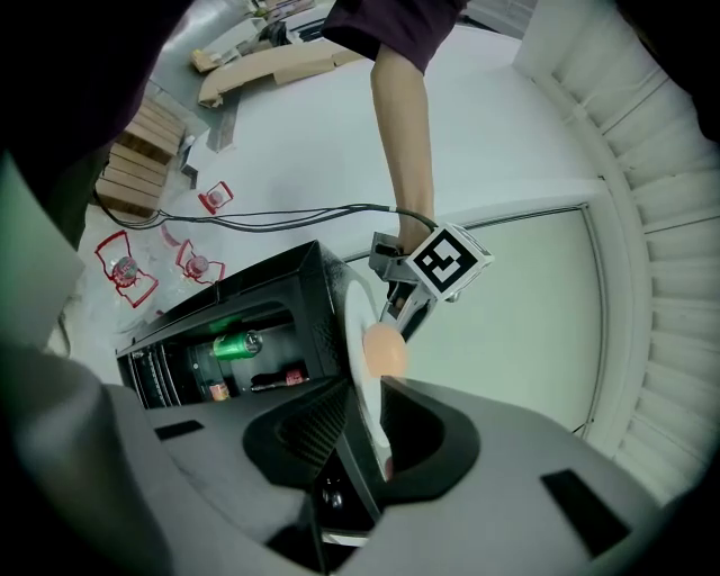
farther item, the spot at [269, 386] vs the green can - the spot at [269, 386]
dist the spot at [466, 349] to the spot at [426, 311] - 0.671 metres
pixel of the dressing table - not in view
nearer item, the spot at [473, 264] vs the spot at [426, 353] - the spot at [473, 264]
